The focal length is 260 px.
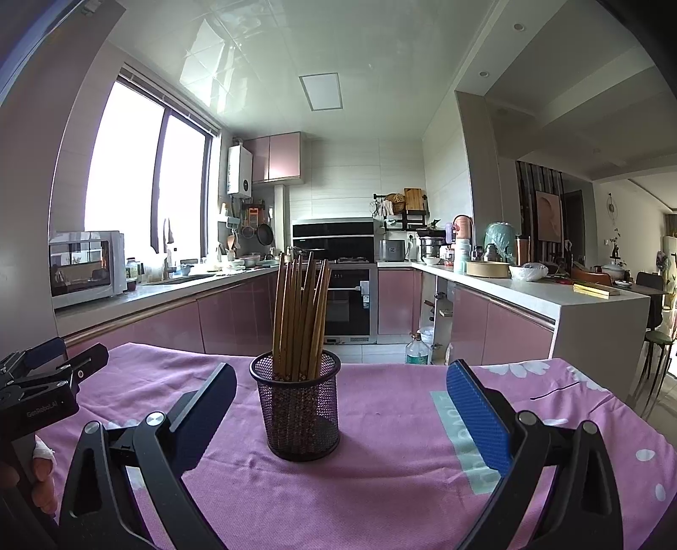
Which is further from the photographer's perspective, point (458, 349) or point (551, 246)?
point (551, 246)

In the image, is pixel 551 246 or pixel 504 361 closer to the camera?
pixel 504 361

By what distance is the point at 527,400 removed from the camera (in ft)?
0.89

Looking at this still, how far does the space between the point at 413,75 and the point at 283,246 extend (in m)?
2.23

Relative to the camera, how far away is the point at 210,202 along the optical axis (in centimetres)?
219.0

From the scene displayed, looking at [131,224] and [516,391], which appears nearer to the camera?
[516,391]

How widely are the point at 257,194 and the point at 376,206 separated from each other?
1.42 m

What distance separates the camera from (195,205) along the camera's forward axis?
2.05 metres

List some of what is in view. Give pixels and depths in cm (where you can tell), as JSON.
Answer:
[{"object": "water jug", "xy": [417, 348]}, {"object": "pink flowered cloth", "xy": [381, 486], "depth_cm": 18.2}, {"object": "black mesh cup", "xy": [299, 413]}]

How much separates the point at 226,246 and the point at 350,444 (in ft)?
8.06

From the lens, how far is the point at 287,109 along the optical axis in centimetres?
197.7

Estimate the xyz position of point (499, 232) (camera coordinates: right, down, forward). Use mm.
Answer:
(1008, -382, 1395)

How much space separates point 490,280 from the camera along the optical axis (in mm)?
912

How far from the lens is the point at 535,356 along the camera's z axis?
0.55m

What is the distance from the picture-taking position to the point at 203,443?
0.07 metres

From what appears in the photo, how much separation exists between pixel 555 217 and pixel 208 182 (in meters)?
4.43

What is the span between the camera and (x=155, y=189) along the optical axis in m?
1.44

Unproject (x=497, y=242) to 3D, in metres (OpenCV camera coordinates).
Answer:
(0.984, -0.313, 1.392)
